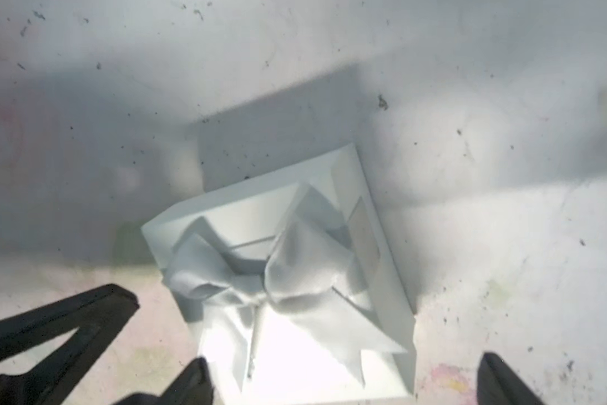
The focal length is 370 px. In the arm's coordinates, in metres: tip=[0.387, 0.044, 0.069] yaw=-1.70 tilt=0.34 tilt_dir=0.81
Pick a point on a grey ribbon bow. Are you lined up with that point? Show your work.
Grey ribbon bow: pixel (309, 262)
Where the gripper would land: (349, 336)
Error right in the image ≈ -0.010 m
Error up in the image ≈ 0.022 m
Image right, in the arm's axes = (cos(yaw), sin(yaw)) = (cos(-1.70), sin(-1.70)) = (-0.129, -0.992)
Image up, in the arm's axes = (-sin(yaw), cos(yaw)) = (0.992, -0.129)
Move = error right × image right + error up × image up = -0.010 × (-0.129, -0.992) + 0.022 × (0.992, -0.129) = (0.023, 0.007) m
Goal = tip + move = (0.387, 0.044) + (0.023, 0.007) = (0.410, 0.051) m
Length of the move = √(0.023² + 0.007²) = 0.024 m
Lined up (within 0.02 m)? 0.024 ≥ 0.02, so no
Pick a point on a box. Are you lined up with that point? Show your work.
Box: pixel (305, 366)
Where the gripper would land: (349, 336)
Error right in the image ≈ -0.013 m
Error up in the image ≈ -0.013 m
Image right, in the arm's axes = (cos(yaw), sin(yaw)) = (cos(-1.70), sin(-1.70)) = (-0.129, -0.992)
Image up, in the arm's axes = (-sin(yaw), cos(yaw)) = (0.992, -0.129)
Move = error right × image right + error up × image up = -0.013 × (-0.129, -0.992) + (-0.013) × (0.992, -0.129) = (-0.011, 0.015) m
Goal = tip + move = (0.387, 0.044) + (-0.011, 0.015) = (0.376, 0.059) m
Length of the move = √((-0.011)² + 0.015²) = 0.019 m
Lined up (within 0.02 m)? 0.019 < 0.02, so yes
